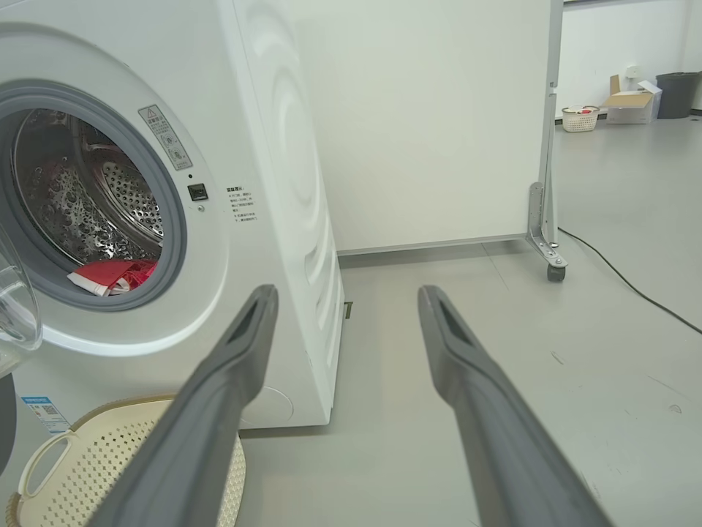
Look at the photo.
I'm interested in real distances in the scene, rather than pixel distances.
Estimate the distance that separates the spot at 200,48 and the spot at 44,504. Answer in a sentence.
The spot at 44,504 lies at a distance from the spot at 200,48 of about 58.1 cm.
camera distance: the spot at 416,230 less than the spot at 587,120? (Y/N)
Y
Find the distance between the spot at 598,329 and the camera. Answer in a sentence.
Relative to the camera, the spot at 598,329 sits at a depth of 71.0 cm.
Report the depth value at the spot at 44,504. Answer in a sentence.
The spot at 44,504 has a depth from the camera of 42.2 cm.
Of the spot at 306,455 and the spot at 691,94, is the latter farther from the camera? (Y/N)
Y
I want to know how far the spot at 200,48 is from the camera. Tell me briefly.
The spot at 200,48 sits 33.0 cm from the camera.
Tell me how far it is between the spot at 587,120 and the spot at 691,94. Answer in a sentence.
As the crow flies, the spot at 587,120 to the spot at 691,94 is 62.7 cm.
